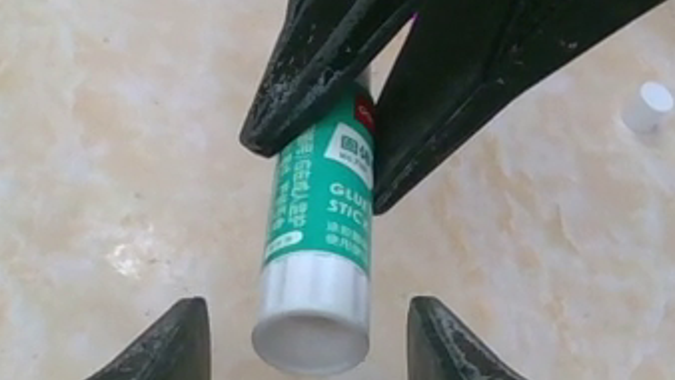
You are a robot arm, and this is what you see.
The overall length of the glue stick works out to 1.8 inches.
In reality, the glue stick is 0.7 inches wide.
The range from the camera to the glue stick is 5.4 inches.
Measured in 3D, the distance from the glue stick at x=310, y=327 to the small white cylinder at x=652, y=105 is 14.4 inches.
